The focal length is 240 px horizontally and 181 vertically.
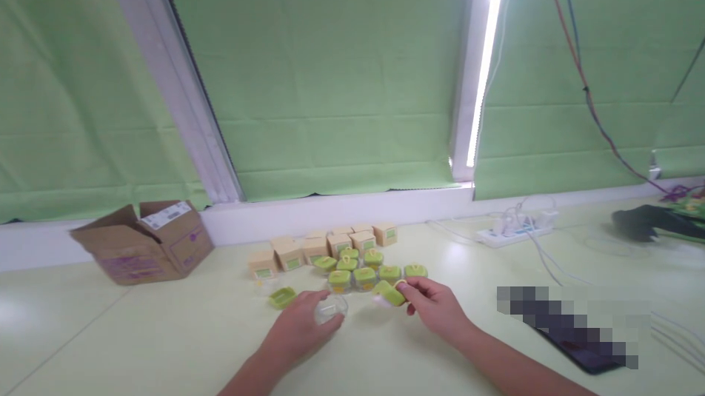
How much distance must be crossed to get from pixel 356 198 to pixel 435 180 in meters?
0.299

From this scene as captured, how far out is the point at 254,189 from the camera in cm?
79.1

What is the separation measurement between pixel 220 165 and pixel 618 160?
1.326 m

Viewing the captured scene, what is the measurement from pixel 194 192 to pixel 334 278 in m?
0.617

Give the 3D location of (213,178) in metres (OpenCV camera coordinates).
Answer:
(-0.401, -0.070, 0.733)

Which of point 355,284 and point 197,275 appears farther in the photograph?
point 197,275

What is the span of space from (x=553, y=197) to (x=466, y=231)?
394 mm

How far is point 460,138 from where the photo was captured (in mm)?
792

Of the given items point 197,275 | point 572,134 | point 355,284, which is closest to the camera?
point 355,284

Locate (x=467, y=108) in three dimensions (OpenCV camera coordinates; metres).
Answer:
(0.357, -0.363, 0.755)

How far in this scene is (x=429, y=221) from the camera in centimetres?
78.5

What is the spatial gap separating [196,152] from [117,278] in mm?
448

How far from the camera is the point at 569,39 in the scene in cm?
64.4

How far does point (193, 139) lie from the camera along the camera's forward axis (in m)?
0.681

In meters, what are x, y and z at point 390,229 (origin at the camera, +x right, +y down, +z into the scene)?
(0.106, 0.117, 0.647)

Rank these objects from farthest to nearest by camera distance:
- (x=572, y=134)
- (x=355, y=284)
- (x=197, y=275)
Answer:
1. (x=572, y=134)
2. (x=197, y=275)
3. (x=355, y=284)

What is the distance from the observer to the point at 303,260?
582mm

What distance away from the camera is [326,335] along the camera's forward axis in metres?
0.343

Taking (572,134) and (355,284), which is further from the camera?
(572,134)

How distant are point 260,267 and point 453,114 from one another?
0.802 m

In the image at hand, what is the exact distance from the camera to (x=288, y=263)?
565 mm

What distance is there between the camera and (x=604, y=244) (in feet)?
1.891
